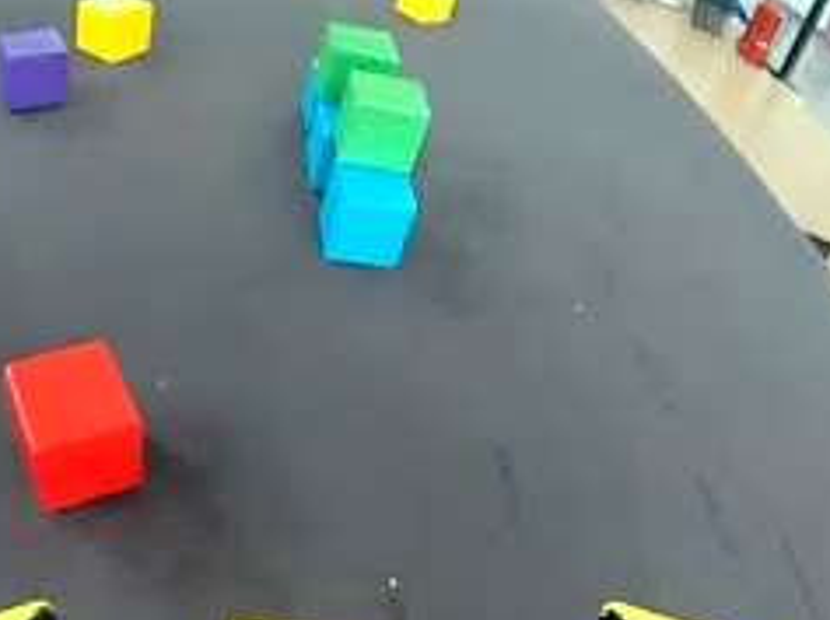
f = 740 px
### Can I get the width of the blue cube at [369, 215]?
Roughly 1.3 inches

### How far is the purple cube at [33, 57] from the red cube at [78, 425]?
Roughly 8.5 inches

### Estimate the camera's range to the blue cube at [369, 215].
Roughly 10.9 inches

